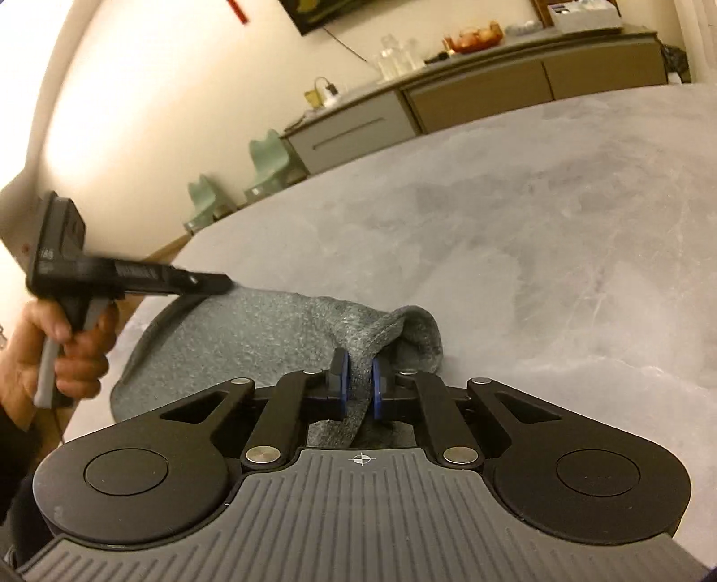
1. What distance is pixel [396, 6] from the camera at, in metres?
1.23 m
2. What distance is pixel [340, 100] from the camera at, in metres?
1.51 m
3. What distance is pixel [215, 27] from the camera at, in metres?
1.47 m
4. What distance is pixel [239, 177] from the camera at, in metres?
2.33 m
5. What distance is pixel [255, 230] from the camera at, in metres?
0.49 m
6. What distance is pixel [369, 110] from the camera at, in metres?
1.40 m
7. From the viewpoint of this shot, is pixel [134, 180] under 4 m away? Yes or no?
yes
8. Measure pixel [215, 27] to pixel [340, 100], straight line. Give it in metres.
1.08 m
